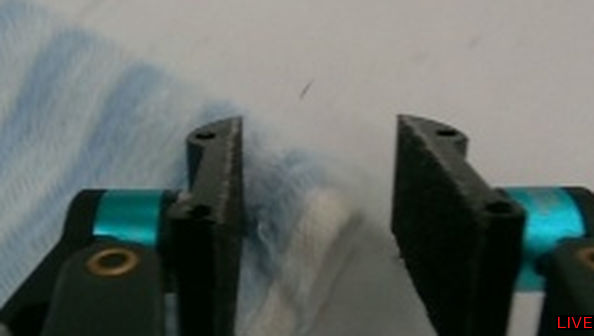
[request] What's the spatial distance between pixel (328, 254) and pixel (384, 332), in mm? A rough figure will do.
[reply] 17
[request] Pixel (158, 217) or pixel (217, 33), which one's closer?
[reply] pixel (158, 217)
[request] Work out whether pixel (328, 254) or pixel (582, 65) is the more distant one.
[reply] pixel (582, 65)
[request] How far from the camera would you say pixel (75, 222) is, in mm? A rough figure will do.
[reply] 77
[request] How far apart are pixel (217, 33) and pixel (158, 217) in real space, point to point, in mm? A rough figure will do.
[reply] 70
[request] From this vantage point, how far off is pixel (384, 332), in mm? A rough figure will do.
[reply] 103
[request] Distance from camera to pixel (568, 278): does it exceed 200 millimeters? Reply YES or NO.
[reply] NO
